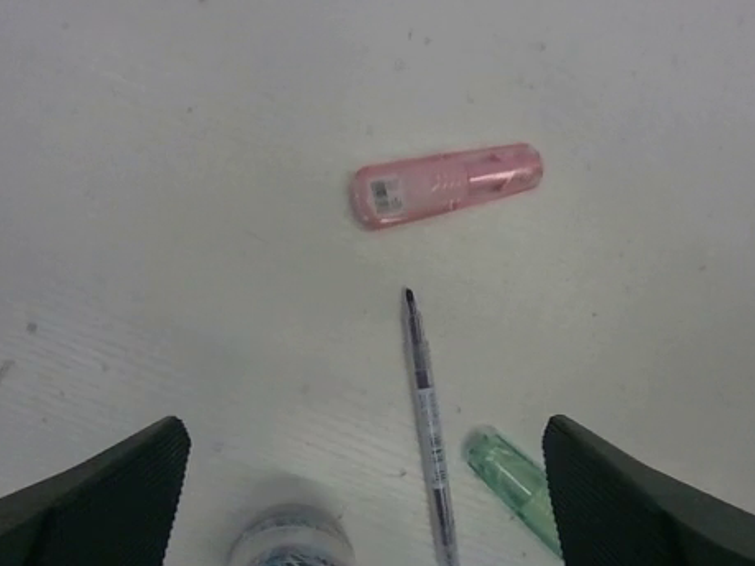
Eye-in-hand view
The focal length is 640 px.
<question>Sweeping your eyes across from the left edge, would the mint capsule at column 514, row 487 be seen after or before the midpoint?
a: before
b: after</question>
<answer>b: after</answer>
<question>Where would you grab the mint capsule at column 514, row 487, its right or left side, to pull it out toward the nearest side edge of the image?
a: left
b: right</question>
<answer>b: right</answer>
<question>Moving your eyes upward from the bottom of the picture, which do you hit first: the mint capsule at column 514, row 487 or the pink capsule at column 448, row 186?
a: the pink capsule
b: the mint capsule</question>
<answer>b: the mint capsule</answer>
